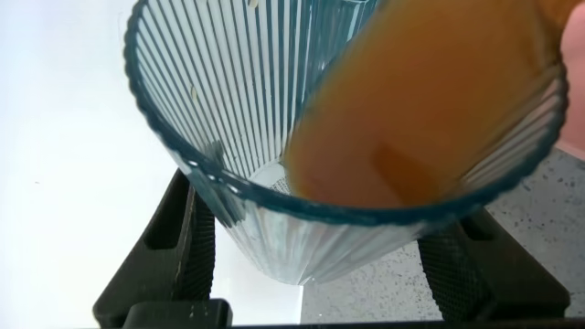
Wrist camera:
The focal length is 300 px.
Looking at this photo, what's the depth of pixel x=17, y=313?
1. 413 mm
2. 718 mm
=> 1
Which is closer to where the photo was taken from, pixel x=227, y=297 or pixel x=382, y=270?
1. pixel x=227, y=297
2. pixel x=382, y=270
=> 2
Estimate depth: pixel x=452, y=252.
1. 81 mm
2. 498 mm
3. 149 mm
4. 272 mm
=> 1
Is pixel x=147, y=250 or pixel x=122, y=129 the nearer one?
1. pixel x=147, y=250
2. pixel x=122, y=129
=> 1
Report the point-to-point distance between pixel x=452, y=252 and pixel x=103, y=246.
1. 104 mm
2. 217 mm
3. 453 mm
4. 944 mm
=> 3
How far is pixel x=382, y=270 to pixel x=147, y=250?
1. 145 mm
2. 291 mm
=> 2
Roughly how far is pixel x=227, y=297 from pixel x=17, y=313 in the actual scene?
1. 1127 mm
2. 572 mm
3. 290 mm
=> 3
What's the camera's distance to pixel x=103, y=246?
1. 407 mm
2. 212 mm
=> 1
